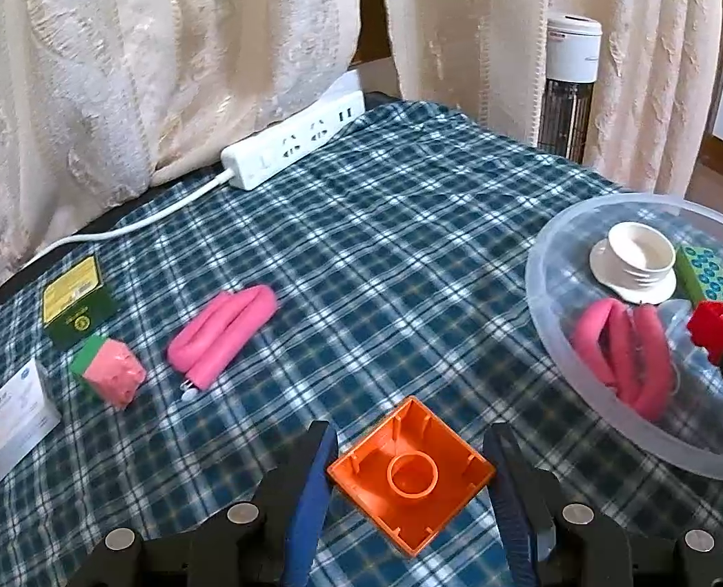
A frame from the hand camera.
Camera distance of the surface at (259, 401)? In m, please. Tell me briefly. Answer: 0.228 meters.
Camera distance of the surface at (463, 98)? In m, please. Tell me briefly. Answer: 0.560 meters.
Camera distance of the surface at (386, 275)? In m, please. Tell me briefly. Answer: 0.284 meters.
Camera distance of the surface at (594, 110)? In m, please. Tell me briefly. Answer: 0.736 meters.
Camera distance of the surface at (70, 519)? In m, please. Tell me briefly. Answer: 0.184 meters.
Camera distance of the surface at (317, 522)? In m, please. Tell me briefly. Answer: 0.090 meters.
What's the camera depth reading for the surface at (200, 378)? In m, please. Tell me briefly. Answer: It's 0.234 meters away.
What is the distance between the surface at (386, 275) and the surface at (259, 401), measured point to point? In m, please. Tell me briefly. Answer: Estimated: 0.118 meters.
